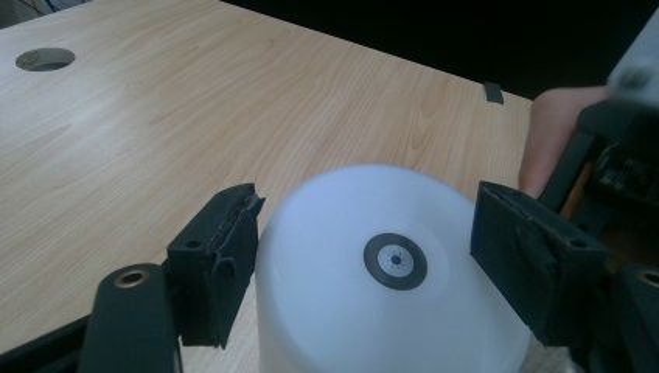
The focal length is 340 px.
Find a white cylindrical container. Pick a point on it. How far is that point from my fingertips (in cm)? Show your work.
Where the fingertips would meet: at (358, 209), depth ≈ 11.4 cm
White cylindrical container: at (381, 300), depth ≈ 7.8 cm
Forward = object depth − fingertip depth = 7.8 − 11.4 = -3.6 cm
Right of the fingertips ≈ 0.2 cm
Down from the fingertips ≈ 1.9 cm
Straight-line distance = √(forward² + right² + down²) = √((-3.6)² + 0.2² + 1.9²) = 4.1 cm
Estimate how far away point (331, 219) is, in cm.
9.2
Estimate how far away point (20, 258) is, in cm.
20.5
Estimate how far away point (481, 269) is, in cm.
8.7
